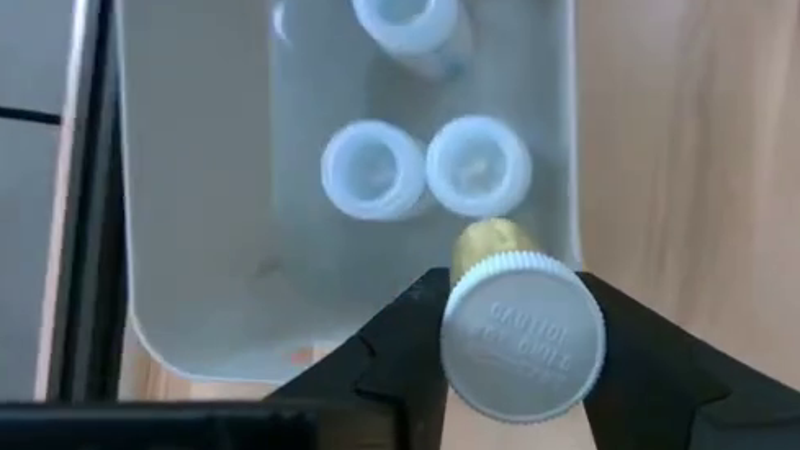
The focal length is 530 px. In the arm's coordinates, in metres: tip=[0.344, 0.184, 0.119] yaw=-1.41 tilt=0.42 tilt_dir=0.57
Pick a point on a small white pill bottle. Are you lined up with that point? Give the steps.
Small white pill bottle: pixel (521, 337)
Spot straight below the gripper: (517, 299)
Error right in the picture ≈ 0.004 m
Error up in the picture ≈ -0.001 m
Picture right, in the arm's axes = (cos(yaw), sin(yaw)) = (cos(-1.41), sin(-1.41)) = (0.160, -0.987)
Picture up, in the arm's axes = (-sin(yaw), cos(yaw)) = (0.987, 0.160)
Move = error right × picture right + error up × picture up = 0.004 × (0.160, -0.987) + (-0.001) × (0.987, 0.160) = (0.000, -0.004) m
New position = tip + move = (0.344, 0.184) + (0.000, -0.004) = (0.344, 0.180) m
Length of the move = √(0.000² + (-0.004)²) = 0.004 m
Lined up (within 0.02 m)? 0.004 < 0.02, so yes
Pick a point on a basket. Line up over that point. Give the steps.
Basket: pixel (187, 154)
Spot straight below the gripper: (517, 299)
Error right in the picture ≈ -0.121 m
Error up in the picture ≈ 0.041 m
Picture right, in the arm's axes = (cos(yaw), sin(yaw)) = (cos(-1.41), sin(-1.41)) = (0.160, -0.987)
Picture up, in the arm's axes = (-sin(yaw), cos(yaw)) = (0.987, 0.160)
Move = error right × picture right + error up × picture up = -0.121 × (0.160, -0.987) + 0.041 × (0.987, 0.160) = (0.021, 0.126) m
New position = tip + move = (0.344, 0.184) + (0.021, 0.126) = (0.365, 0.310) m
Length of the move = √(0.021² + 0.126²) = 0.128 m
Lined up before moving (within 0.02 m)? 0.128 ≥ 0.02, so no
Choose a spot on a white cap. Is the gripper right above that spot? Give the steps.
White cap: pixel (524, 375)
Spot straight below the gripper: (517, 299)
Error right in the picture ≈ 0.004 m
Error up in the picture ≈ -0.007 m
Picture right, in the arm's axes = (cos(yaw), sin(yaw)) = (cos(-1.41), sin(-1.41)) = (0.160, -0.987)
Picture up, in the arm's axes = (-sin(yaw), cos(yaw)) = (0.987, 0.160)
Move = error right × picture right + error up × picture up = 0.004 × (0.160, -0.987) + (-0.007) × (0.987, 0.160) = (-0.006, -0.005) m
New position = tip + move = (0.344, 0.184) + (-0.006, -0.005) = (0.338, 0.179) m
Length of the move = √((-0.006)² + (-0.005)²) = 0.008 m
Lined up (within 0.02 m)? 0.008 < 0.02, so yes
